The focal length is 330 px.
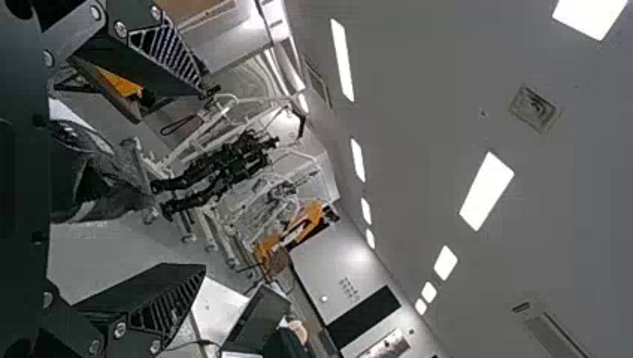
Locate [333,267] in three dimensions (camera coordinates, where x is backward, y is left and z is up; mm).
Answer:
(-8261, -306, -2305)

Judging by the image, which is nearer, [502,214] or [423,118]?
[502,214]

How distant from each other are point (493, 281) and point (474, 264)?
32.0 centimetres

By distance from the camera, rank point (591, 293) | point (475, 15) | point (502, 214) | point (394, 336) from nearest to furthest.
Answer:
point (475, 15)
point (591, 293)
point (502, 214)
point (394, 336)

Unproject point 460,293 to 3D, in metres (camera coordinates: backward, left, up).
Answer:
(-5.127, -2.208, -1.843)

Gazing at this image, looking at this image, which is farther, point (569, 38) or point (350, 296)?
point (350, 296)

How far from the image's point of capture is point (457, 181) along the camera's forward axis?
3.387 m

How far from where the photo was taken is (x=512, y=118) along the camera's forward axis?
7.355ft

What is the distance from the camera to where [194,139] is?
3658 millimetres

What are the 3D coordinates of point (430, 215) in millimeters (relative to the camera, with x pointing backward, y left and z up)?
(-4549, -1531, -537)

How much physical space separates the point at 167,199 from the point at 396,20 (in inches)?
114.74

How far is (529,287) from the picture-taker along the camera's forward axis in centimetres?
324.8

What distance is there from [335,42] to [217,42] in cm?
216.9

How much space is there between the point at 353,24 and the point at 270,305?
332.7cm

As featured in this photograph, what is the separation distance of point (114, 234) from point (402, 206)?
416.8 centimetres

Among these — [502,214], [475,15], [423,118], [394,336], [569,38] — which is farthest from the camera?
[394,336]

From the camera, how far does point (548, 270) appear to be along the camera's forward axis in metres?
2.813

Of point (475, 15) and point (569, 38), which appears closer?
point (569, 38)

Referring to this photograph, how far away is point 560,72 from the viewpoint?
1.748 meters

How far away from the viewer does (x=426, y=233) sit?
16.645 feet

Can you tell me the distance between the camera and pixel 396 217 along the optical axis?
19.590 feet

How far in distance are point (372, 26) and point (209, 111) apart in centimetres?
204.4

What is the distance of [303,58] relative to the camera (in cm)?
590.0
